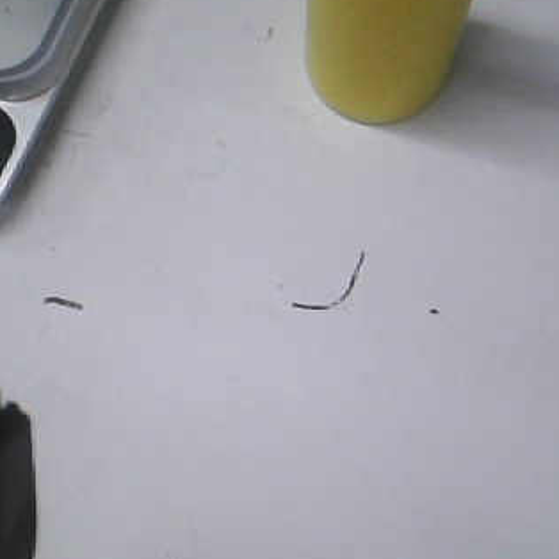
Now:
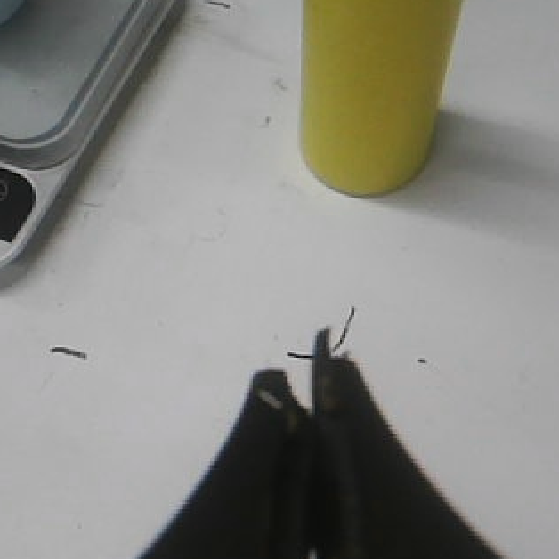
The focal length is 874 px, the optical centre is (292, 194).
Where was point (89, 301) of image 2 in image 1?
[82, 245]
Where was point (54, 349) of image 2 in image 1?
[47, 299]
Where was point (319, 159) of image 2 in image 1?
[327, 85]
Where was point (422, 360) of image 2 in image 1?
[434, 311]
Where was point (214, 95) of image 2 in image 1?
[210, 0]
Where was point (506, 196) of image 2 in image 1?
[532, 122]
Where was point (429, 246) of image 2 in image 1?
[446, 181]
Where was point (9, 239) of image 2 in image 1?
out of view
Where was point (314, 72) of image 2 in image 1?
[322, 0]
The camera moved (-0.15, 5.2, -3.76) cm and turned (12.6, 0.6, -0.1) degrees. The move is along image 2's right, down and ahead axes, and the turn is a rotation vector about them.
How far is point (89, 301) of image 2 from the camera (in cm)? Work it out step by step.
In image 1: (82, 245)
Lens distortion: small
Without the rotation = (82, 245) rotated by (-12.6, -0.6, 0.1) degrees = (64, 444)
Parallax in y = 444 - 301 = 143 px
Pixels from centre = 444 - 194 = 250 px
Depth = (focal length * move down - pixels from centre * move ahead) / parallax = (874 * 5.2 - 250 * (-3.76)) / 143 = (4544.8 - (-940)) / 143 = 5484.8 / 143 = 38.4 cm
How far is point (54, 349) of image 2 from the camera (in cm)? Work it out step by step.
In image 1: (47, 299)
Lens distortion: small
Without the rotation = (47, 299) rotated by (-12.6, -0.6, 0.1) degrees = (23, 503)
Parallax in y = 503 - 349 = 154 px
Pixels from centre = 503 - 194 = 309 px
Depth = (focal length * move down - pixels from centre * move ahead) / parallax = (874 * 5.2 - 309 * (-3.76)) / 154 = (4544.8 - (-1161.84)) / 154 = 5706.64 / 154 = 37.1 cm
